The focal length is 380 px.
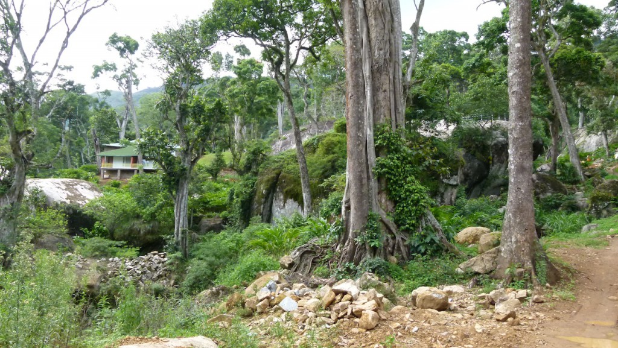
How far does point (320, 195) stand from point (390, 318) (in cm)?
933

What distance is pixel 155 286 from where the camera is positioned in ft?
30.2

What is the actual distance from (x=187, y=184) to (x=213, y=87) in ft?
77.2

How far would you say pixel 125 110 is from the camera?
4525cm

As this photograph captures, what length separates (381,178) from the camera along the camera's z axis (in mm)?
8117

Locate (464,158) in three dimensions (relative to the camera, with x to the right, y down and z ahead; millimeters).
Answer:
(6934, -673, 16922)

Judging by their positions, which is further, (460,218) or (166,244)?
(166,244)

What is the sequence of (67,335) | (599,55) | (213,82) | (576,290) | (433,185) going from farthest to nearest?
(213,82), (599,55), (433,185), (576,290), (67,335)

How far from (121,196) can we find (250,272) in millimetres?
15016

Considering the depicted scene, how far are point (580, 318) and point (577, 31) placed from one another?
15950 millimetres

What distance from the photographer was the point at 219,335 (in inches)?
160

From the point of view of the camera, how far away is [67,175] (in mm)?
29797

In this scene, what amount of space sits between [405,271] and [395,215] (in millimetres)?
1233

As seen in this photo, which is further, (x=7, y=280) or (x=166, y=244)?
(x=166, y=244)

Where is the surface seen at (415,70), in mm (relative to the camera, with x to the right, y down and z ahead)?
(3730, -3614, 13281)

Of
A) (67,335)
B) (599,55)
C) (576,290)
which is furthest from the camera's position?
(599,55)

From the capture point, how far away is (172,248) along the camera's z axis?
13.5 meters

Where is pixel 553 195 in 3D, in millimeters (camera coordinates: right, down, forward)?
(9507, 821, 14734)

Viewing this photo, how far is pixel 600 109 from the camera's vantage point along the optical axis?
23156 mm

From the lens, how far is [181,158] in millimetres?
14148

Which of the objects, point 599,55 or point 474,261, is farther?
point 599,55

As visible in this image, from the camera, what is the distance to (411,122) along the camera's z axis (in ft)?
44.1

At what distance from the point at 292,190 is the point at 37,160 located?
56.0 ft
